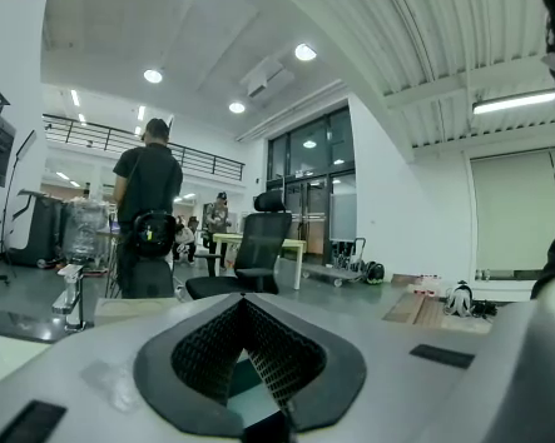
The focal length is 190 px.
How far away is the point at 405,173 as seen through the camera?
3.539 m

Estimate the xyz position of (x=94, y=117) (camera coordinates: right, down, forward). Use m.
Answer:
(-6.508, -3.764, 4.287)

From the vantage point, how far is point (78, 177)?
3.703 m

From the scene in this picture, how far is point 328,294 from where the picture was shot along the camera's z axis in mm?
2766

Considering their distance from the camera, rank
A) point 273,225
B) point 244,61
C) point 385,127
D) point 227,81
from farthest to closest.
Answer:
point 227,81 → point 244,61 → point 385,127 → point 273,225

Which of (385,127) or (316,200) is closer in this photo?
(385,127)

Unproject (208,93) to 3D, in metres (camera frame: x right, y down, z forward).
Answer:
(-2.086, -4.141, 5.010)

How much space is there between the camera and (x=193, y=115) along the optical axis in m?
5.290

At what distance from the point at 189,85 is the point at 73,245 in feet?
18.348

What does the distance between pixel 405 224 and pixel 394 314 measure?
2166 mm

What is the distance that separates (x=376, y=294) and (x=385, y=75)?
2928 mm

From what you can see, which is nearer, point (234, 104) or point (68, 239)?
point (68, 239)

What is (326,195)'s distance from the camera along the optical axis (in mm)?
5112

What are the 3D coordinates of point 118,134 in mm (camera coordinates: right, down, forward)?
(-4966, -2739, 4318)

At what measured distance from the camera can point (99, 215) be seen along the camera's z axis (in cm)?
176.0

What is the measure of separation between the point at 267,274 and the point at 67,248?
2585 millimetres

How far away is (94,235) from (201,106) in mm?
5463

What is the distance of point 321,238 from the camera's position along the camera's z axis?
5.233 m

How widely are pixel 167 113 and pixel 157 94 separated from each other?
699 mm

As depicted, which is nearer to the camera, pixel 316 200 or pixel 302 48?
pixel 302 48

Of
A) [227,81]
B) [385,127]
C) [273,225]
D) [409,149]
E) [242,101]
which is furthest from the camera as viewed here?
[242,101]

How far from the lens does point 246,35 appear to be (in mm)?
3283

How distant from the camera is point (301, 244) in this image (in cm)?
283.8
